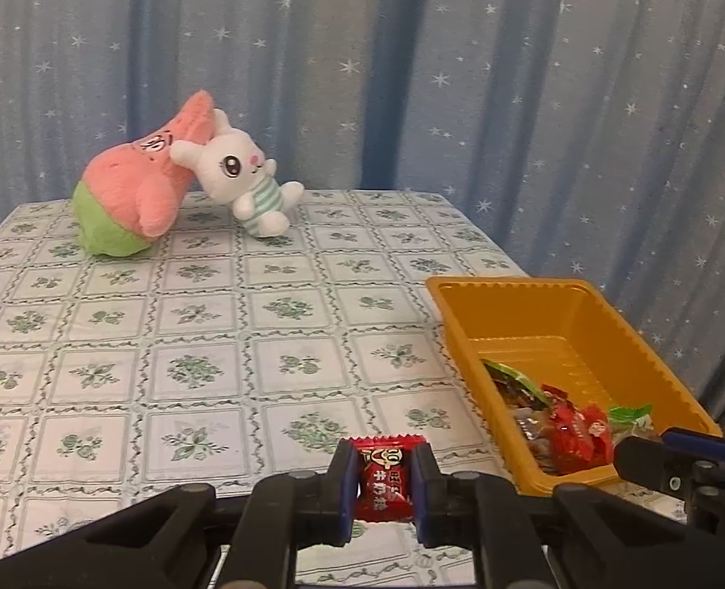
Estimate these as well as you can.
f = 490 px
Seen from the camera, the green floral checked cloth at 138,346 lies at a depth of 44cm.
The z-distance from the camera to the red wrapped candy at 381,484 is 13cm.
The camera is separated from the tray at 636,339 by 45cm.
